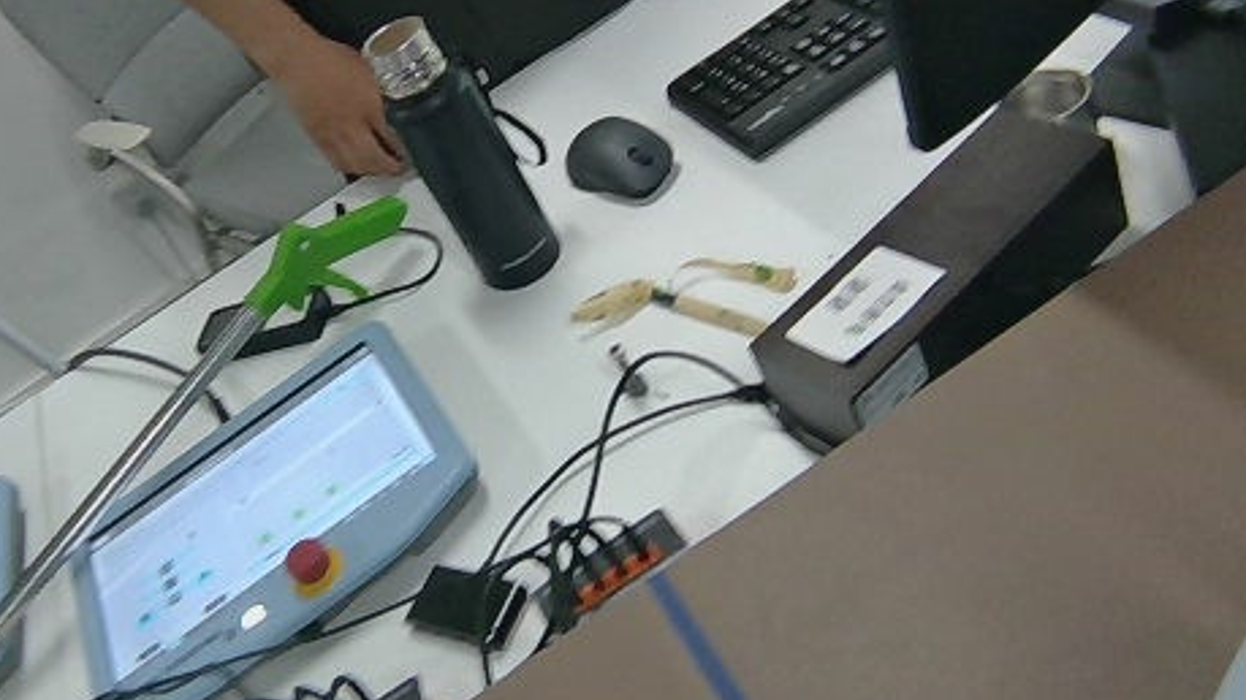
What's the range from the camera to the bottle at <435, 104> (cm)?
89.7 centimetres
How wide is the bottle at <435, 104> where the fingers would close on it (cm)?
6.6 centimetres
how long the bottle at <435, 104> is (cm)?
22.7 centimetres
